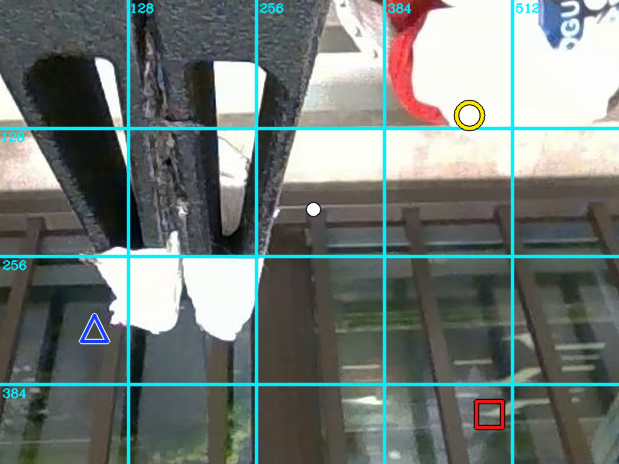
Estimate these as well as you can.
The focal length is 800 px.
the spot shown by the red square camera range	91.2 cm
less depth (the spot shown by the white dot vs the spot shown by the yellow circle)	the spot shown by the yellow circle
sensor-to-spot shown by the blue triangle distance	97.1 cm
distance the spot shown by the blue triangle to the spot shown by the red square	47.4 cm
